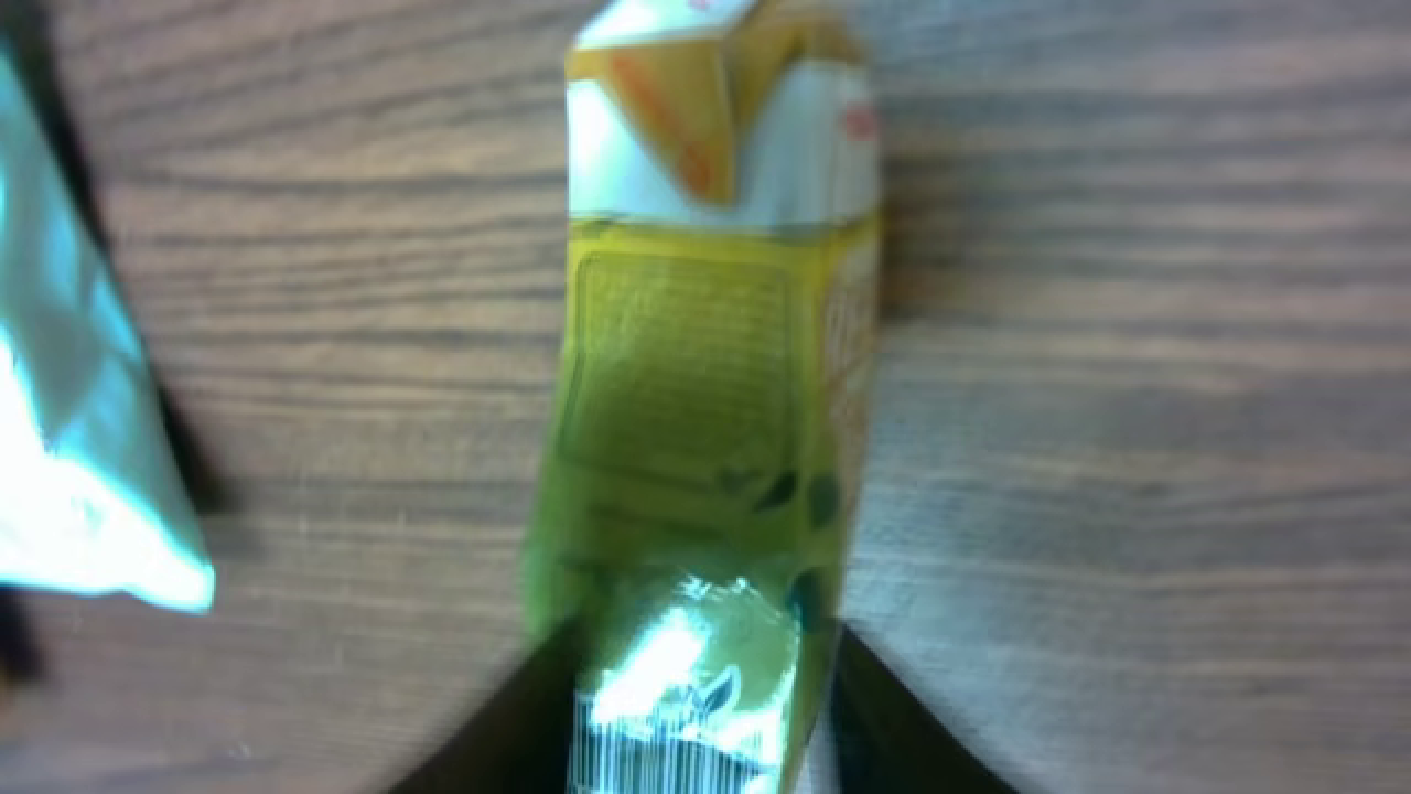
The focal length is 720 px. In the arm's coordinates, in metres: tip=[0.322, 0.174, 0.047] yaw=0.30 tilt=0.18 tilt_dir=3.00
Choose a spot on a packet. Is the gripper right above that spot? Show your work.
Packet: pixel (708, 437)
Spot straight below the gripper: (697, 656)
Gap right in the picture ≈ 0.001 m
Gap up in the picture ≈ 0.031 m
Picture right, in the arm's axes = (cos(yaw), sin(yaw)) = (cos(0.30), sin(0.30)) = (0.955, 0.296)
Picture up, in the arm's axes = (-sin(yaw), cos(yaw)) = (-0.296, 0.955)
Move = gap right * picture right + gap up * picture up = 0.001 * (0.955, 0.296) + 0.031 * (-0.296, 0.955) = (-0.008, 0.030) m
New position = tip + move = (0.322, 0.174) + (-0.008, 0.030) = (0.314, 0.204) m
Distance to move = sqrt((-0.008)^2 + 0.030^2) = 0.031 m
Lined up (within 0.02 m)? 0.031 >= 0.02, so no
